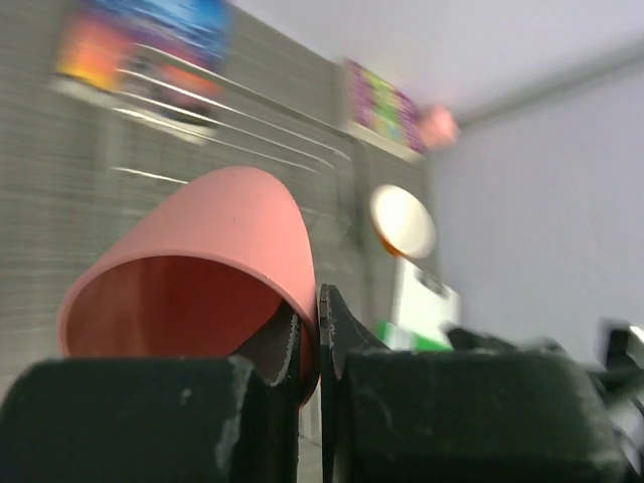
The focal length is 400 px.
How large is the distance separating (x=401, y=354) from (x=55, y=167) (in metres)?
0.427

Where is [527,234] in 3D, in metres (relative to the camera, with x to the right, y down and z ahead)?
(0.414, -0.018, 0.794)

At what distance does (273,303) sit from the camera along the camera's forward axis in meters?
0.176

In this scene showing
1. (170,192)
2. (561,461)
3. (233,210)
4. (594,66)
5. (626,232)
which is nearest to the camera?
(561,461)

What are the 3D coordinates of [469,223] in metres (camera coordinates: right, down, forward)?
(0.328, -0.044, 0.884)

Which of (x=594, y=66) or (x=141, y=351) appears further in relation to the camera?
(x=594, y=66)

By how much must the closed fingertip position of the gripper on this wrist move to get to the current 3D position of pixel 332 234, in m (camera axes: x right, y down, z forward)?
(0.018, -0.032, 0.471)

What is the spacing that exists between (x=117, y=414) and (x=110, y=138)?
443mm

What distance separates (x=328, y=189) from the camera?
2.069 feet

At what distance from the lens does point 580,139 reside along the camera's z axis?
0.743 meters

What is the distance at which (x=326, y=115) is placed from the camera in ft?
2.162

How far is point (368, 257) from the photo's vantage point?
67.6 cm

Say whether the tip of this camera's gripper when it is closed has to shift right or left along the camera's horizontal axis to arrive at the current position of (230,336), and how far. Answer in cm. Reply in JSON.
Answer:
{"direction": "left", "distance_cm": 3.7}

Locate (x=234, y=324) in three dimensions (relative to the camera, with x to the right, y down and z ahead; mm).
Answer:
(-39, 36, 175)

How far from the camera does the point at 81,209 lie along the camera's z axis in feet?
1.229

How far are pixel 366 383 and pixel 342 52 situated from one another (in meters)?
0.720

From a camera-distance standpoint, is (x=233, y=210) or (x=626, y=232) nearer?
(x=233, y=210)

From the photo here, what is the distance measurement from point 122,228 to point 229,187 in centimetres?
30.2

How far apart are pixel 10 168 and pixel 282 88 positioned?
37.0cm

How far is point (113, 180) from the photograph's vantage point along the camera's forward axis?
40.0 centimetres

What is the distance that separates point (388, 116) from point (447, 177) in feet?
0.875

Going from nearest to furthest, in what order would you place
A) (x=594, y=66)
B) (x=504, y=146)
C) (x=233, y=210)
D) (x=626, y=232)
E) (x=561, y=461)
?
1. (x=561, y=461)
2. (x=233, y=210)
3. (x=626, y=232)
4. (x=594, y=66)
5. (x=504, y=146)

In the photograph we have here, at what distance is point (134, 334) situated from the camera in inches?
5.65

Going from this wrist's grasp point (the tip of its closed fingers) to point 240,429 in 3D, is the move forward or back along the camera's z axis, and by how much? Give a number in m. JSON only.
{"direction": "back", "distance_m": 0.113}

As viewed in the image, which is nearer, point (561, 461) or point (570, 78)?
point (561, 461)

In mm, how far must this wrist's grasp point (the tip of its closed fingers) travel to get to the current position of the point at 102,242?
317

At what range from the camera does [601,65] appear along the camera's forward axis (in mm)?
719
